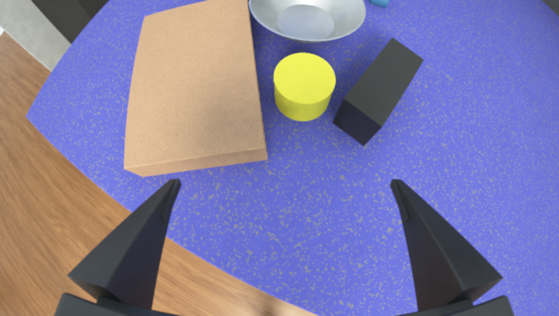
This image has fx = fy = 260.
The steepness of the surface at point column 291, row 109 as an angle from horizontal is 90 deg.
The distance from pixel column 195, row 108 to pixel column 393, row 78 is 16.2cm.
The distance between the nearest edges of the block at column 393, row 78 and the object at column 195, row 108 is 6.2cm.
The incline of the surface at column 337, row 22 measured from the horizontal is 50 deg.
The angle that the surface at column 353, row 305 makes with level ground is 0 deg.
